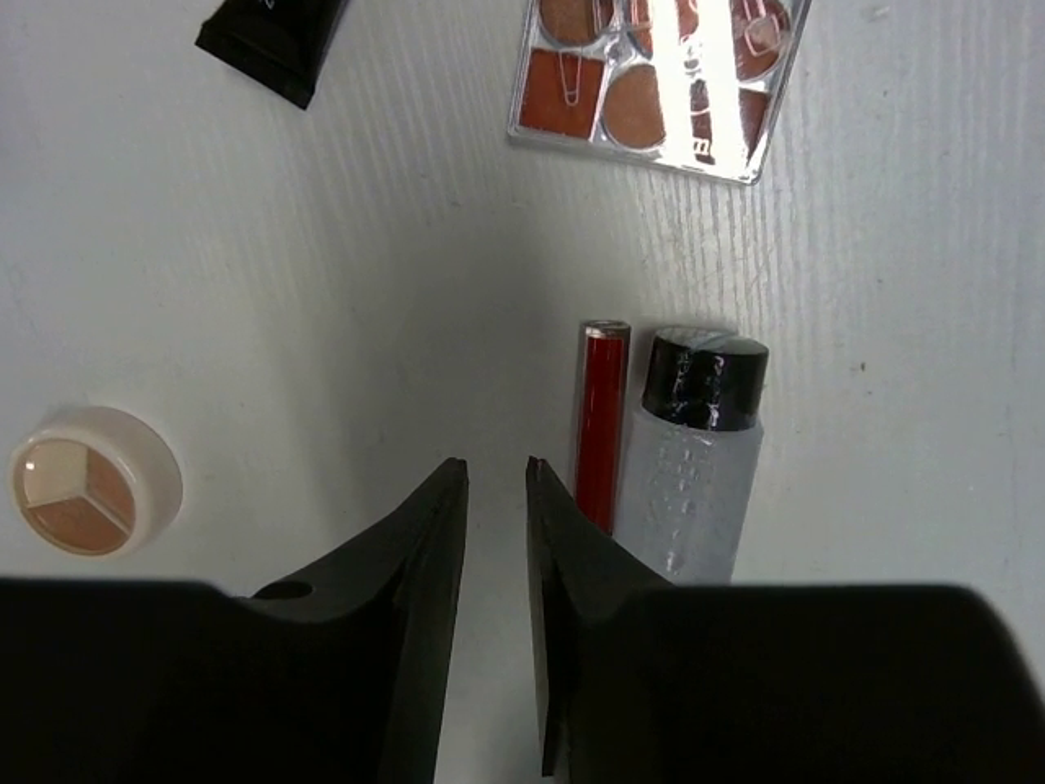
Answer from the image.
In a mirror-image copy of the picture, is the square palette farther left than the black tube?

yes

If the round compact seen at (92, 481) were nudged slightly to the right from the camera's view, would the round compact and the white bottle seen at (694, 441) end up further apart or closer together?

closer together

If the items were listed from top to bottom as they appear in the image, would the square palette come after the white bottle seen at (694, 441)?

no

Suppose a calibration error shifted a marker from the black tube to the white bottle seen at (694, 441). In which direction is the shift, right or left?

right

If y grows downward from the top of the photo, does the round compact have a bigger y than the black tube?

yes

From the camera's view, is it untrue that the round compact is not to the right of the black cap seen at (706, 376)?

no

